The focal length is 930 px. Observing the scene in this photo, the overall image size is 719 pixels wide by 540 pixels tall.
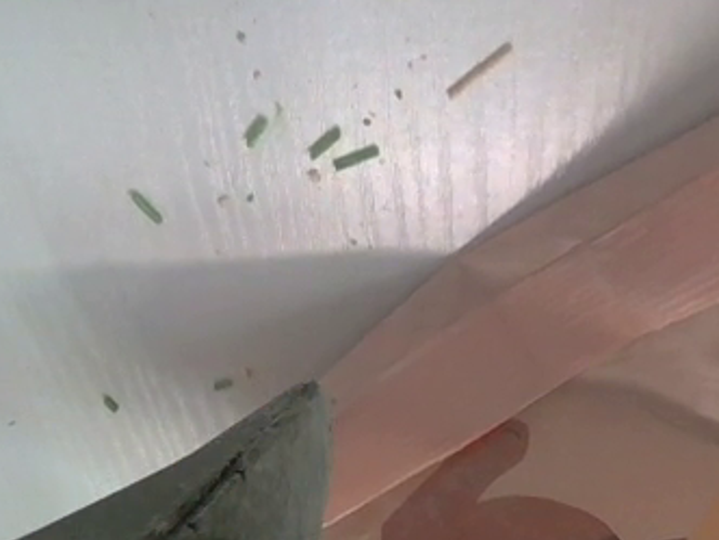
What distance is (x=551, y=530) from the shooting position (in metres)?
0.21

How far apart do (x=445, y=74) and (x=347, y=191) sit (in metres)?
0.03

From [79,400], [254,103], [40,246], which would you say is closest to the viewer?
[254,103]

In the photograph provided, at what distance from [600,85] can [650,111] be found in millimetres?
13

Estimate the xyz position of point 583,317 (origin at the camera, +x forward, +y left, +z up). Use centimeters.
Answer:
(19.6, -4.8, -1.0)

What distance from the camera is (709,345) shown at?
204mm

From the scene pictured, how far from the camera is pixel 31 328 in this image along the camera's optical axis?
0.22 meters

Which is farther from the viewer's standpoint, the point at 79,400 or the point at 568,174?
the point at 79,400

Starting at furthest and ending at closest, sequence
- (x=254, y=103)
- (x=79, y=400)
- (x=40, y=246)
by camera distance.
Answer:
(x=79, y=400) > (x=40, y=246) > (x=254, y=103)

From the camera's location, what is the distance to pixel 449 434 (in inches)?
8.20

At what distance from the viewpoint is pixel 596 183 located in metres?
0.20

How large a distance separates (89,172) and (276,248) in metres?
0.04

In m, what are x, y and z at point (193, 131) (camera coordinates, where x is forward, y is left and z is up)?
(0.190, 0.031, 0.027)

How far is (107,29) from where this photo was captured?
0.18 m

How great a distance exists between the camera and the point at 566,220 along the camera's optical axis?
0.641 ft

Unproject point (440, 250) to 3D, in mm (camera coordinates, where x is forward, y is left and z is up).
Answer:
(211, -19, 4)

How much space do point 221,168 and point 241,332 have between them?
1.81 inches

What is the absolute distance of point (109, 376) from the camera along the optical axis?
23.2 cm

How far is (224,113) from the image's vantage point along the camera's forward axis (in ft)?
0.61

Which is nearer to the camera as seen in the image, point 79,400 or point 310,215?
point 310,215

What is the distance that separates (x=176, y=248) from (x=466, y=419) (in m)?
0.07

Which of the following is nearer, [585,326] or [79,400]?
[585,326]

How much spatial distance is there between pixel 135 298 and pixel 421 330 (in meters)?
0.06
